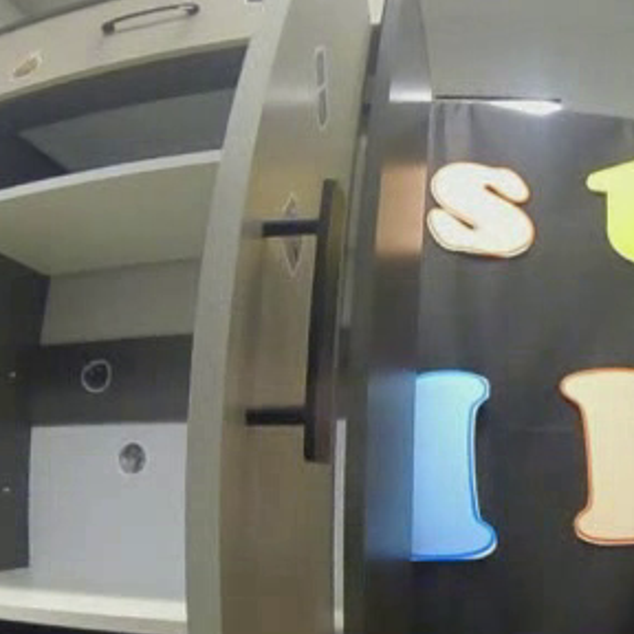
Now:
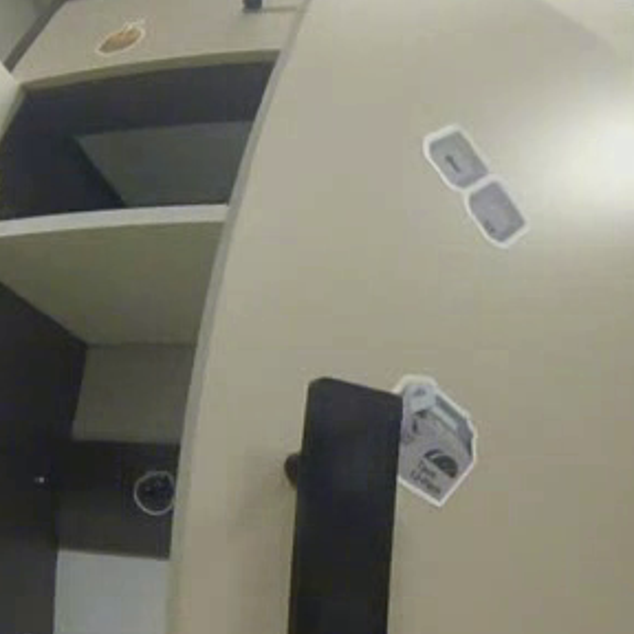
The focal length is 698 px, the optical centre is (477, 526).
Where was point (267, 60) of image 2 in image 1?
[114, 73]
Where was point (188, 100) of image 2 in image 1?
[77, 104]
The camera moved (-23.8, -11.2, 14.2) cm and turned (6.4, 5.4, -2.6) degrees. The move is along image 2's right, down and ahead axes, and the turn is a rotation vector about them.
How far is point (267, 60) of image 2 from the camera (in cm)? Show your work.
In image 1: (114, 73)
Lens distortion: too large to triangulate
Depth ≈ 35.3 cm
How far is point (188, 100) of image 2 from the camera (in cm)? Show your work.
In image 1: (77, 104)
Lens distortion: too large to triangulate
Depth ≈ 39.3 cm
